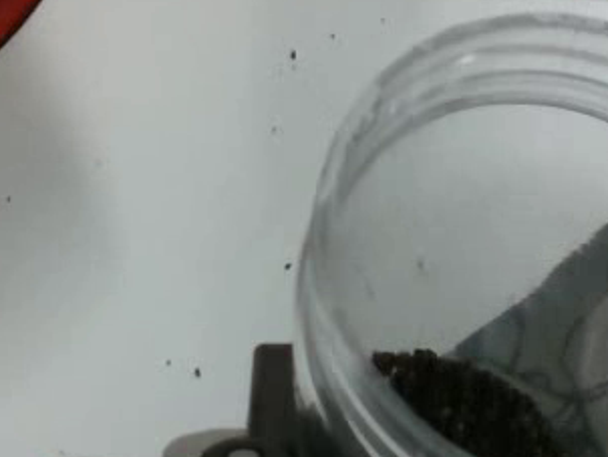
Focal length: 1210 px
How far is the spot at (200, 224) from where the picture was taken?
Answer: 41cm
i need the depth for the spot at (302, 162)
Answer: 43cm
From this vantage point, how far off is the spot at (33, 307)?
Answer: 36cm
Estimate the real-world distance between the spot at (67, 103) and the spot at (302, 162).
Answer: 10cm
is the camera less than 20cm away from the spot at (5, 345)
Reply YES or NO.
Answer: NO
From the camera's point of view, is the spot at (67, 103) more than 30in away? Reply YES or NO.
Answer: NO
